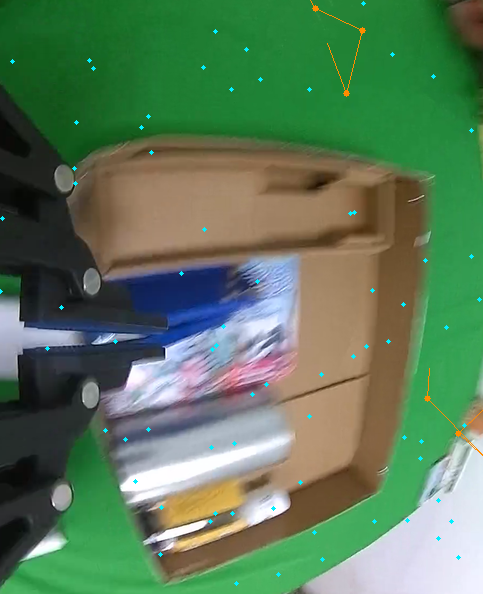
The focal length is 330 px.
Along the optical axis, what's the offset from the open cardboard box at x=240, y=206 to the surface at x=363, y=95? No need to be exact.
8 centimeters

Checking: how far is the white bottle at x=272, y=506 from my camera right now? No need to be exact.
33 centimeters

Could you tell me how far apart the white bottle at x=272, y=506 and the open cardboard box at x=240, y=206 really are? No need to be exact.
33 centimeters

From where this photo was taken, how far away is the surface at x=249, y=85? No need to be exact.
26 centimeters

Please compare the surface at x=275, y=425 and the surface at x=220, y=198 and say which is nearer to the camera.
the surface at x=220, y=198

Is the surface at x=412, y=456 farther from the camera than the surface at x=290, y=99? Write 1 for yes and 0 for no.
1

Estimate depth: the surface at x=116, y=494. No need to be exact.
32 centimeters

